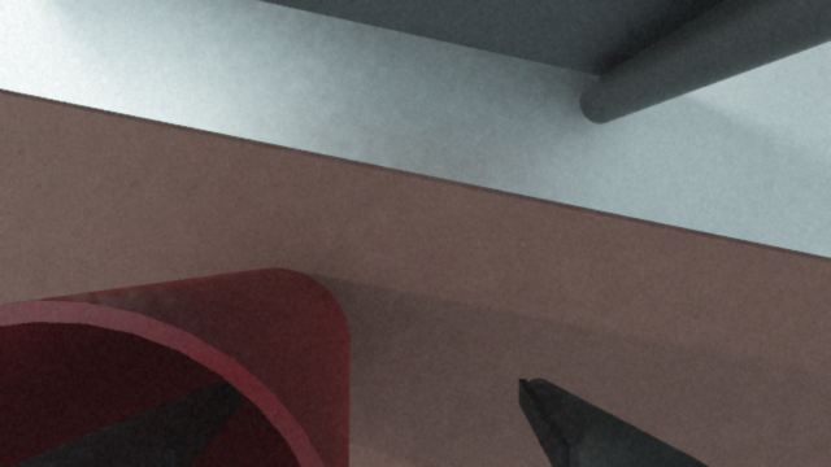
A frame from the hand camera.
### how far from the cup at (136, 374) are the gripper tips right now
7.2 cm

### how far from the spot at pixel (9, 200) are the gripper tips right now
15.2 cm

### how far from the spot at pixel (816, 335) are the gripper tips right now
17.5 cm

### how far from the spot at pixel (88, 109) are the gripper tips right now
14.3 cm

